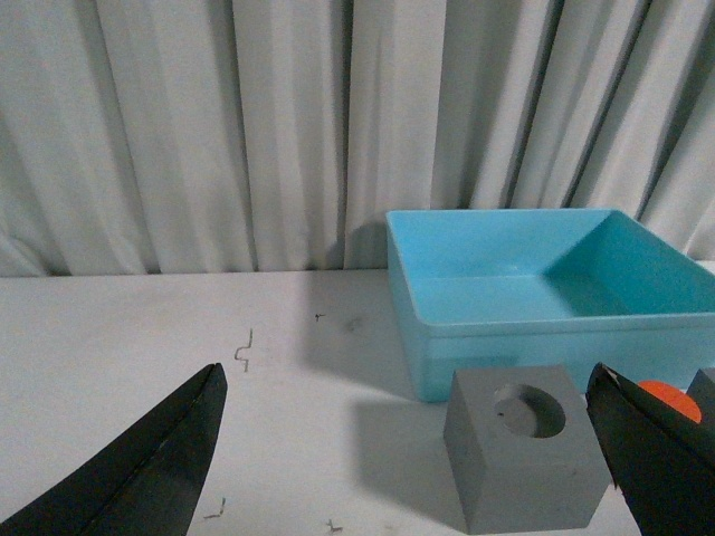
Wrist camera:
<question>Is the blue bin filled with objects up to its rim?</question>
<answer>No, the visible interior of the blue bin appears empty.</answer>
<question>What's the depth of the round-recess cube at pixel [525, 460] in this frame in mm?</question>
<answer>283mm</answer>
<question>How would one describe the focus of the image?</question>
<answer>Sharp and clear overall</answer>
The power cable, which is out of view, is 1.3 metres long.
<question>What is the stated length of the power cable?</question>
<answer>The power cable is stated to be 1.3 metres long.</answer>
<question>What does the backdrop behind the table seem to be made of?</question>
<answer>The backdrop seems to be made of pale, draped fabric.</answer>
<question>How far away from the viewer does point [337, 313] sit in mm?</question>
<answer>555mm</answer>
